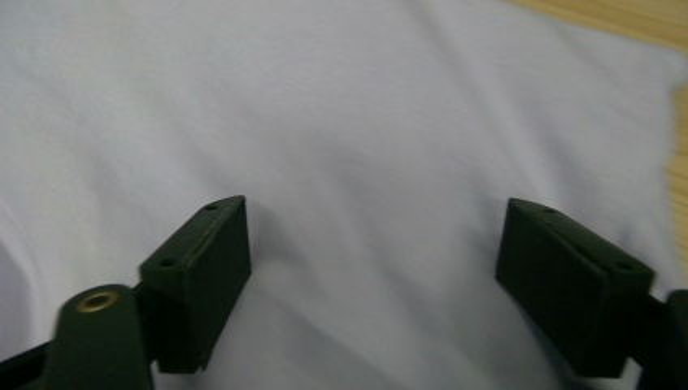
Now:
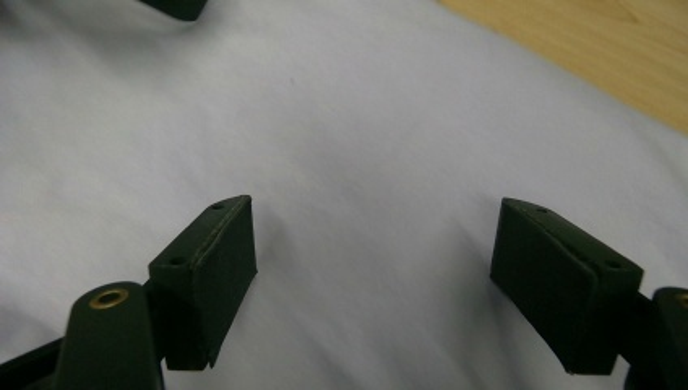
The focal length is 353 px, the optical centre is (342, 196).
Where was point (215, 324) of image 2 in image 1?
on the gripper
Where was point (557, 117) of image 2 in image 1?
[378, 71]
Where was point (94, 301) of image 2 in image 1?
on the gripper
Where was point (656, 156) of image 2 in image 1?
[475, 89]
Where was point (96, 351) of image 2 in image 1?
on the gripper
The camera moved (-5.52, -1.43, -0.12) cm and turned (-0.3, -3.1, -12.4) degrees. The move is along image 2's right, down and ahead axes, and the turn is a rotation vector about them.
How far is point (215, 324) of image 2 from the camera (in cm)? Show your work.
Match in image 1: it moves with the camera, so can't triangulate
Depth by eye ≈ 7.1 cm
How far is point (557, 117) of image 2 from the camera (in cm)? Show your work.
Match in image 1: (378, 71)
Lens distortion: small
Without the rotation = (378, 71) rotated by (0.3, 3.1, 12.4) degrees = (424, 81)
Shift in x = 424 - 557 = -133 px
Pixels from centre = 424 - 342 = 82 px
Depth = (focal length * move right - pixels from centre * move ahead) / shift = (353 * (-5.52) - 82 * (-0.12)) / (-133) = (-1948.56 - (-9.84)) / (-133) = -1938.72 / (-133) = 14.6 cm
